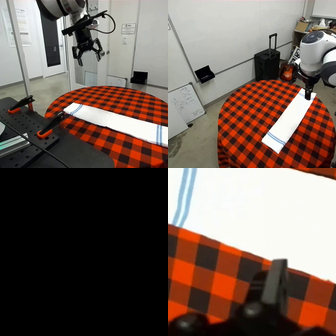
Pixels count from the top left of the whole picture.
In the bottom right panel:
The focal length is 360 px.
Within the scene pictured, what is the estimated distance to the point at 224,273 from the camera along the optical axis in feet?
2.10

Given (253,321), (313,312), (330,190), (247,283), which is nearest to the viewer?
(253,321)

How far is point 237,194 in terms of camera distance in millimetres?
593

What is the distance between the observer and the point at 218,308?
66.5 cm

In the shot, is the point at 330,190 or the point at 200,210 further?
the point at 200,210

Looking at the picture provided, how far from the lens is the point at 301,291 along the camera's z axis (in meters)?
0.58

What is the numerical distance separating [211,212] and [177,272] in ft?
0.45

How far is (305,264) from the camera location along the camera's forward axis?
1.851 feet

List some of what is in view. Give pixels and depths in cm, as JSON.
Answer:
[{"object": "towel", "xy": [322, 215], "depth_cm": 53.3}]

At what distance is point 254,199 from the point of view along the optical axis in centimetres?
58.0

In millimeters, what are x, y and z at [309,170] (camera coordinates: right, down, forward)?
(85, -121, 528)

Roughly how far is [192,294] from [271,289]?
56.6 centimetres

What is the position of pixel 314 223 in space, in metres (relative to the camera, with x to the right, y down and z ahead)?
(0.094, -0.042, 0.541)

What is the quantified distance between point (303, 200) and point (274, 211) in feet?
0.17

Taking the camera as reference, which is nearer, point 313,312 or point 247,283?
point 313,312

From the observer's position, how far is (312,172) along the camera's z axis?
0.53m

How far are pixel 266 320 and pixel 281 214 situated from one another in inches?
18.06

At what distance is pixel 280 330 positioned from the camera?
107 mm
